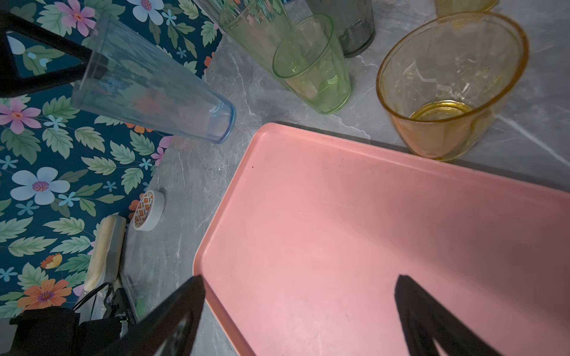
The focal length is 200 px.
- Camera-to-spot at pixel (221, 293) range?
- Approx. 29.3 centimeters
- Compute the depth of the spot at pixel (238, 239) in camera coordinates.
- Approx. 30.7 centimeters
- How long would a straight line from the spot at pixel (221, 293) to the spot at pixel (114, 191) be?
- Approx. 53.2 centimeters
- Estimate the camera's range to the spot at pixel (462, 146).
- Approx. 16.3 centimeters
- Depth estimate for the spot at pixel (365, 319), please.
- Approx. 18.7 centimeters
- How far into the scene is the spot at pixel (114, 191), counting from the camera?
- Approx. 58.8 centimeters
